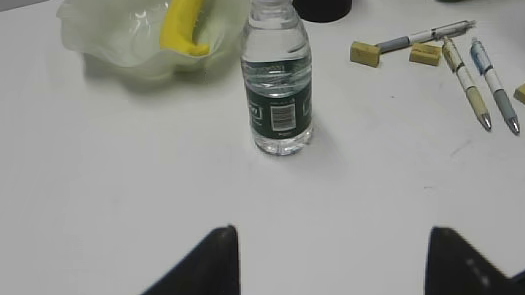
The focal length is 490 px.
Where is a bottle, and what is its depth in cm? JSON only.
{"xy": [278, 73], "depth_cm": 38.5}
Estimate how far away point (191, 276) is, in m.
0.092
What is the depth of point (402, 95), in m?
0.511
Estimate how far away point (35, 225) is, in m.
0.410
